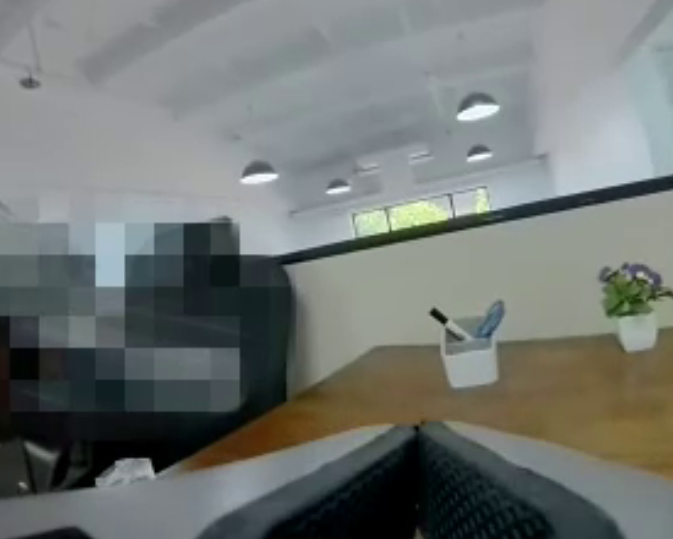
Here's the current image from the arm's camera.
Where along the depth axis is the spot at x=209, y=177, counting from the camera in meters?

Along the camera's viewing axis, the spot at x=209, y=177 is 5.49 meters out.

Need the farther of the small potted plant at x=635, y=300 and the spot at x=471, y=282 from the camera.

Of the small potted plant at x=635, y=300 and the spot at x=471, y=282, the camera is farther from the spot at x=471, y=282.

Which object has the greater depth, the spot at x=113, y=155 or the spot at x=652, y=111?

In terms of distance to the camera, between the spot at x=113, y=155 and the spot at x=652, y=111 the larger belongs to the spot at x=113, y=155.

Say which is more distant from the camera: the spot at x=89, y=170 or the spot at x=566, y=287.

Between the spot at x=89, y=170 and the spot at x=566, y=287, the greater distance from the camera belongs to the spot at x=89, y=170.

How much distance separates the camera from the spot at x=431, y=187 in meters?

The depth of the spot at x=431, y=187 is 5.72 meters.

